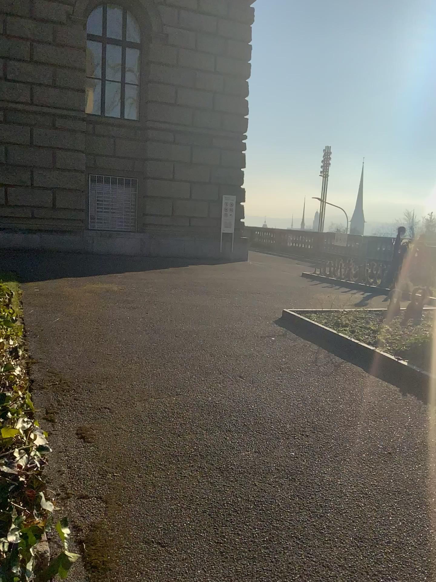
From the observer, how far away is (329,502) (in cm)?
239

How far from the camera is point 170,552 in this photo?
201cm

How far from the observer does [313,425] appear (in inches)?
127

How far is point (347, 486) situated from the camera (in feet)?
8.33

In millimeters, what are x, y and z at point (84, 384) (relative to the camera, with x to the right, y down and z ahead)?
(-996, 744, 3607)

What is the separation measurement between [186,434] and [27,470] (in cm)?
214

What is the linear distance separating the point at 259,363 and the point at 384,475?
1865mm

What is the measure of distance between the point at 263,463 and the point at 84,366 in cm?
191

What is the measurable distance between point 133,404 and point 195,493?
3.51ft

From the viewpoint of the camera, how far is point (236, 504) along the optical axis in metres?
2.32

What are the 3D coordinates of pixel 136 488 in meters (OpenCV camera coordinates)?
(-0.40, 1.01, 2.39)

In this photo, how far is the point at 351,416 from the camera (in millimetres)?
3426

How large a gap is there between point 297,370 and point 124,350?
160 centimetres

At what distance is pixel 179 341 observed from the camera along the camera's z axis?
194 inches

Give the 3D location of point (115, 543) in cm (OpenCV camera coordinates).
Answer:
(-43, 109, 203)

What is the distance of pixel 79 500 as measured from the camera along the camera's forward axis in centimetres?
229

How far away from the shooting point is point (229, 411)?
11.0 ft
